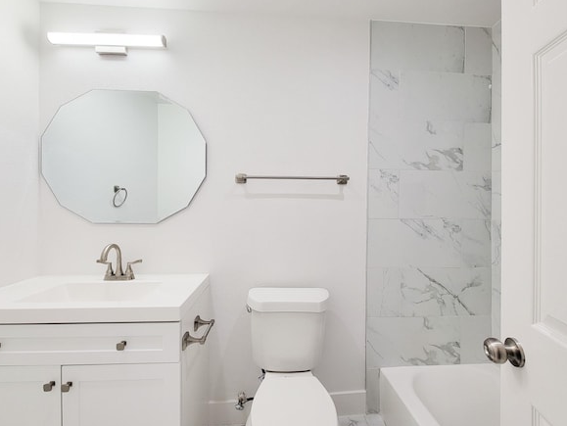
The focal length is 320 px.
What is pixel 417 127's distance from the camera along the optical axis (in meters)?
1.84

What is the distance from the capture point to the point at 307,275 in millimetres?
1791

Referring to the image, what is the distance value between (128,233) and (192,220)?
347mm

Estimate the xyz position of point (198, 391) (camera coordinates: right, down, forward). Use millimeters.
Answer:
(-402, 840, 1511)

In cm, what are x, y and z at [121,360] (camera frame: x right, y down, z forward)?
(-60, 54, 118)

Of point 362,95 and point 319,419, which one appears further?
point 362,95

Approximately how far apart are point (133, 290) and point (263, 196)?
81cm

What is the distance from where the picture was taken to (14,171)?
155 cm

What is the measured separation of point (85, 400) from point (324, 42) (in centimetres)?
200

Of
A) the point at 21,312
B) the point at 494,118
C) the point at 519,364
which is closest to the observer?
the point at 519,364

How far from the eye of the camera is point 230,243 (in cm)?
177

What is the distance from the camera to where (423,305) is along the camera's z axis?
1.84 m

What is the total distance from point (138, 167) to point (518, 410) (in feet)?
5.90

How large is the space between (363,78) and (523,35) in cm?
121

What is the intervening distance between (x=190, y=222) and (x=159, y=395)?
2.76ft

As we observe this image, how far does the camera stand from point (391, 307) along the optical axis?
1.83 m

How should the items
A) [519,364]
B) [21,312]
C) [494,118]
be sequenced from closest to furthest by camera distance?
[519,364] → [21,312] → [494,118]

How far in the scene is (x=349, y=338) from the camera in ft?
5.95

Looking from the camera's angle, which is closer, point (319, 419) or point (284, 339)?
point (319, 419)

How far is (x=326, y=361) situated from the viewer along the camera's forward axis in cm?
181

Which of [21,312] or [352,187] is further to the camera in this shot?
[352,187]

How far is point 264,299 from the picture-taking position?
156 centimetres

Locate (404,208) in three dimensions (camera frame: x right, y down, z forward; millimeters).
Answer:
(708, -30, 1833)
